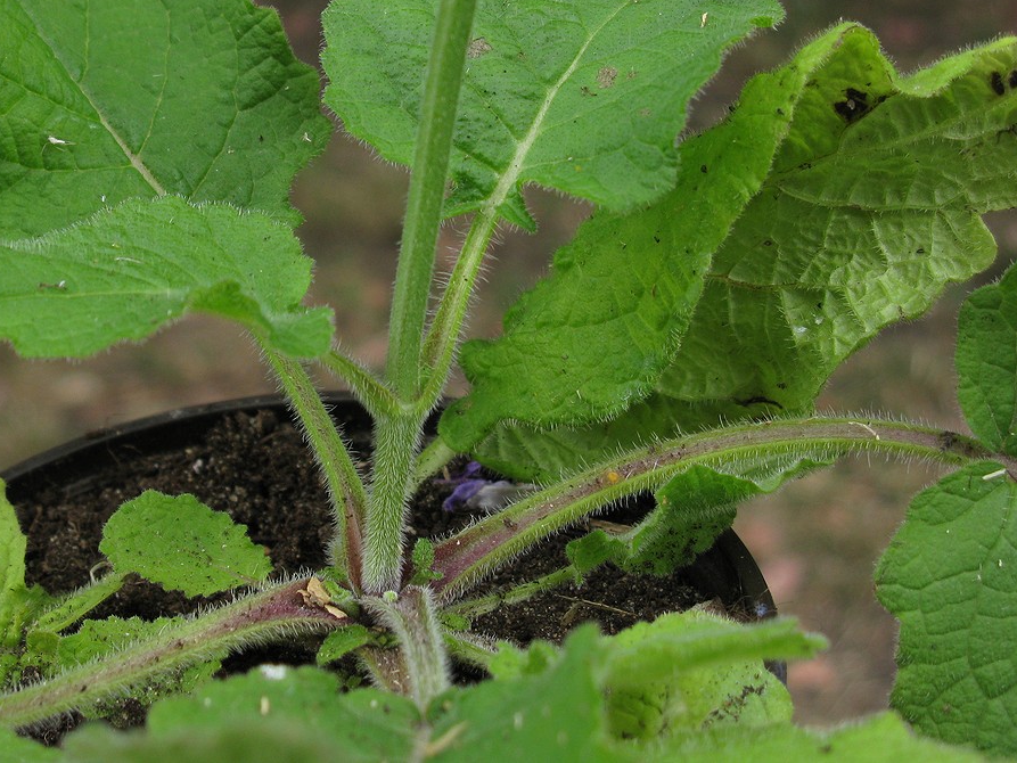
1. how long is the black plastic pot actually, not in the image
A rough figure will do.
roughly 19cm
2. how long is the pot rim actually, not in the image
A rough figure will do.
roughly 19cm
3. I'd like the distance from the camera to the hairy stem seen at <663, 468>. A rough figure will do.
roughly 46cm
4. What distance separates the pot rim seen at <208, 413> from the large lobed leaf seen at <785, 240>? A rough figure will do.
roughly 16cm
